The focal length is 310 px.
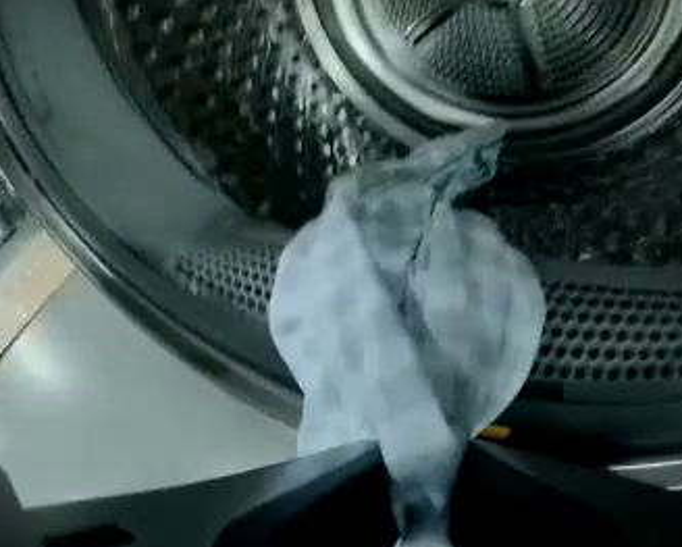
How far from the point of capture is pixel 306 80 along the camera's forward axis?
0.45m

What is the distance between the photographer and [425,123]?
47.3 cm

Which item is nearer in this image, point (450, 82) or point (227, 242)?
point (227, 242)

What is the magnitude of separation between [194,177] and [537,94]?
1.498 feet

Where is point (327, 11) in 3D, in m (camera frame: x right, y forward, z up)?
(-0.043, 0.418, 0.400)

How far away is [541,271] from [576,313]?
0.079 feet

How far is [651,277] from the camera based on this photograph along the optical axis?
0.09 metres

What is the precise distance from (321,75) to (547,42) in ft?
1.12

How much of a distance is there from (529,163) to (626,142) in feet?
0.49

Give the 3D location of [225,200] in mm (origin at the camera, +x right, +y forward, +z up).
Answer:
(-88, 241, 54)

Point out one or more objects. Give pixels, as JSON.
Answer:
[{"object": "cloth", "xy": [400, 327]}]

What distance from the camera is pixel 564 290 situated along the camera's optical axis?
0.365 feet

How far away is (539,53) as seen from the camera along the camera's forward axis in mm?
332

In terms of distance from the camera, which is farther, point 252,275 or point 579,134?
point 579,134

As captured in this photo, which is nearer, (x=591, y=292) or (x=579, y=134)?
(x=591, y=292)

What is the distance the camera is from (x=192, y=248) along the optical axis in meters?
0.21

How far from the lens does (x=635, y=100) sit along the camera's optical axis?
0.899 feet

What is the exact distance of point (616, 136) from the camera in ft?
1.02
